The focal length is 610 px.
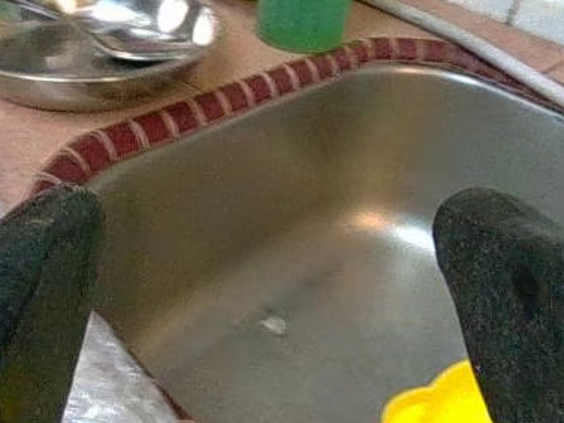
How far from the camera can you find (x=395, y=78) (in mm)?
421

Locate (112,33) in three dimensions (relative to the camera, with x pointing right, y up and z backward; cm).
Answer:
(-10.8, 11.4, -36.9)

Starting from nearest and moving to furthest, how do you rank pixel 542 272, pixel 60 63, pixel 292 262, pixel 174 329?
pixel 542 272, pixel 60 63, pixel 174 329, pixel 292 262

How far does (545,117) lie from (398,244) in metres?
0.141

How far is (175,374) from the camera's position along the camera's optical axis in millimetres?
372

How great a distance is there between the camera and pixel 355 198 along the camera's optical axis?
18.39 inches

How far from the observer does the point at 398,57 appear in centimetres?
42.5

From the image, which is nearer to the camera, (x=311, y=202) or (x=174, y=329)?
(x=174, y=329)

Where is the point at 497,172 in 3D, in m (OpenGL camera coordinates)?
(0.146, 0.027, -0.426)

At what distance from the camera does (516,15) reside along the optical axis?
1.534 ft

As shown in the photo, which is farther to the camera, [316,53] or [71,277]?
[316,53]

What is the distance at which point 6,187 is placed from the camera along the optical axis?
0.803 ft

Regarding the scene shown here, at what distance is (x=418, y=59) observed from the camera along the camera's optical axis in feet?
1.399

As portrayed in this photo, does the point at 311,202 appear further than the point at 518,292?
Yes

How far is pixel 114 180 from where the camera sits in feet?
0.956

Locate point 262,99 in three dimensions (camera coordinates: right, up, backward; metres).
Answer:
(-0.012, 0.067, -0.357)

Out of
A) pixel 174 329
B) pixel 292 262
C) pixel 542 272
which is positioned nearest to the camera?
pixel 542 272

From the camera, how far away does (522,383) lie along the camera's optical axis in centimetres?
8.1

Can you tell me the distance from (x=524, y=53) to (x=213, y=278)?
0.886 feet

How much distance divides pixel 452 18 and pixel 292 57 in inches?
6.15

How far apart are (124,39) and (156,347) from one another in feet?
0.639

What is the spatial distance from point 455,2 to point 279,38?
0.187 metres

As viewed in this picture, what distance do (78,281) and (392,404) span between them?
0.889 feet
